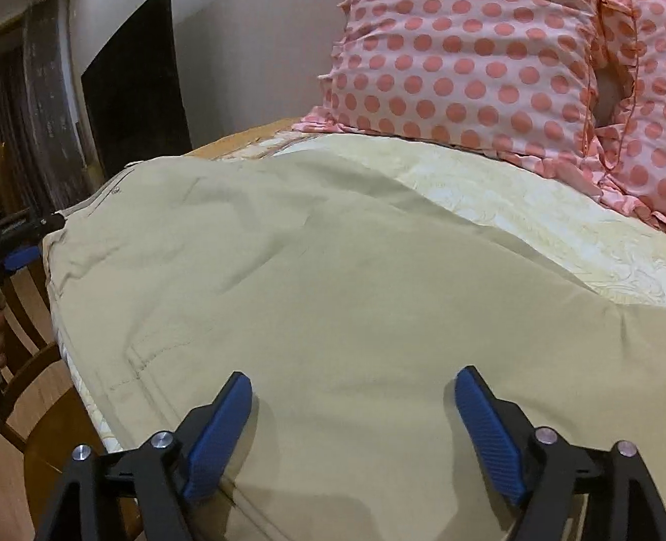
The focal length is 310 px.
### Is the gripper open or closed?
The gripper is open, with a wide gap between its blue-padded fingers.

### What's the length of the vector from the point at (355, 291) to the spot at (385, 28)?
Roughly 450 mm in a straight line.

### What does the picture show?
A gripper with two blue-padded fingers is over a bed with beige fabric spread across a cream patterned surface, and pink polka-dot pillows sit behind it.

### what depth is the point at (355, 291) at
168 mm or so.

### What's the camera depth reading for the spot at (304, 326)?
Roughly 153 mm from the viewpoint.

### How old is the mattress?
I can't tell its age from the photo.

